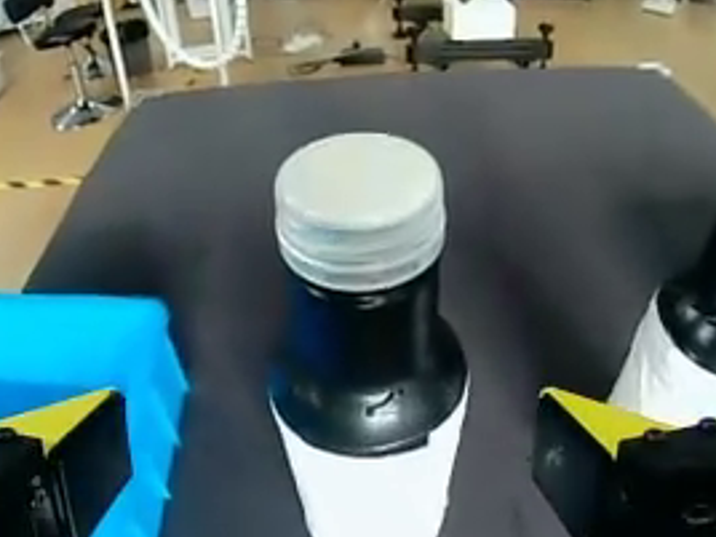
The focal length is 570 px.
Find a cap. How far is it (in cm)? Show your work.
Position in the image: (362, 199)
Edge pixels: (276, 213), (444, 213)
Size in pixels = 444 - 276 = 168 px
Actual size: about 3.6 cm
Depth = focal length * actual size / size in pixels = 570 * 3.6 / 168 = 12.2 cm
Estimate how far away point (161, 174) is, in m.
0.505
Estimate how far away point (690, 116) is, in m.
0.556
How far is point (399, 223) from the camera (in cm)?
11.6
